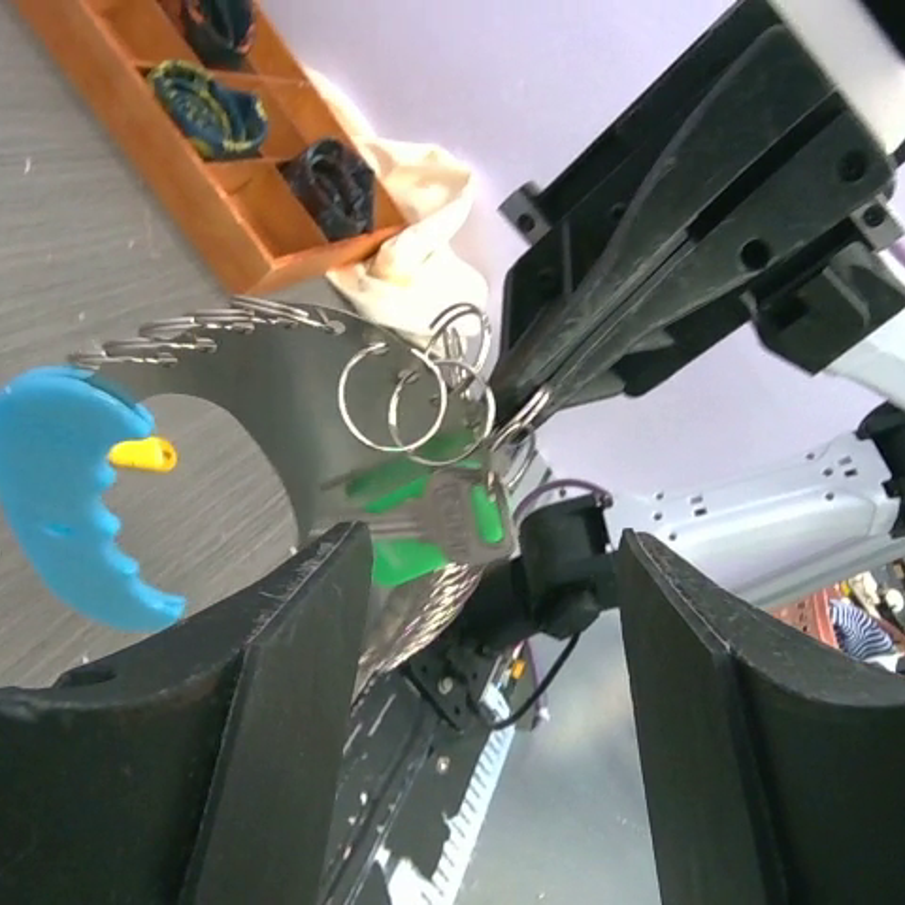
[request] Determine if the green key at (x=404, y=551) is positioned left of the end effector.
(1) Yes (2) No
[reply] 1
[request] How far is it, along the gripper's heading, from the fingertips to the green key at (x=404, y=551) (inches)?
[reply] 0.7 in
